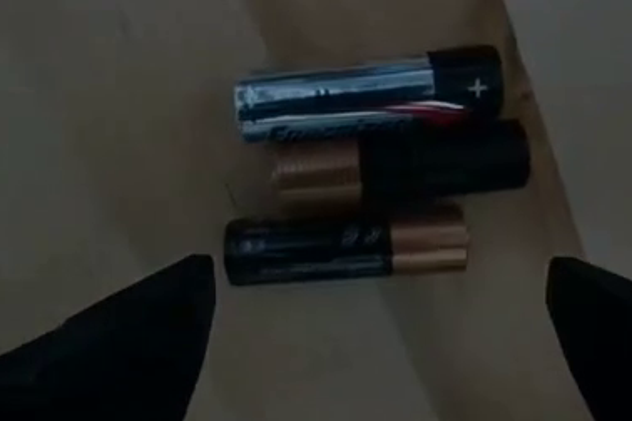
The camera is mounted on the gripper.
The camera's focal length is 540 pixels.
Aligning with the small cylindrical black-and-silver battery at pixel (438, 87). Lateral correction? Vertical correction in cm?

right by 0.8, up by 3.7

